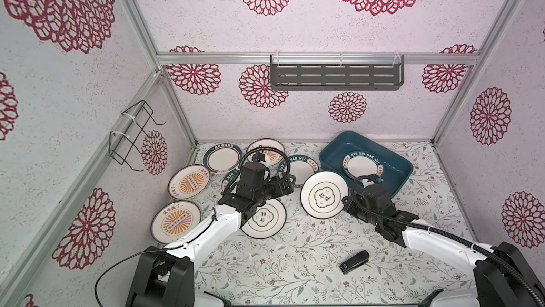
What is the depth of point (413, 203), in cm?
102.4
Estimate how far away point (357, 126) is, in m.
1.24
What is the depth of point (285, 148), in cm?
121.1
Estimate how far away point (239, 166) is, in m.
0.67
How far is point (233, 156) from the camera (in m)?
1.19
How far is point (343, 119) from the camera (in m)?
1.22
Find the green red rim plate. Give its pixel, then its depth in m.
(219, 158), 1.170 m
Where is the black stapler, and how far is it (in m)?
(364, 255), 0.849 m
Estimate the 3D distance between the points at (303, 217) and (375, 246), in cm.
28.0
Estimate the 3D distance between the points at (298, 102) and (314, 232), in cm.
56.1
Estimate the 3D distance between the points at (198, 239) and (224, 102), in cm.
76.2
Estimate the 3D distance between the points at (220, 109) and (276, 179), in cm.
55.9
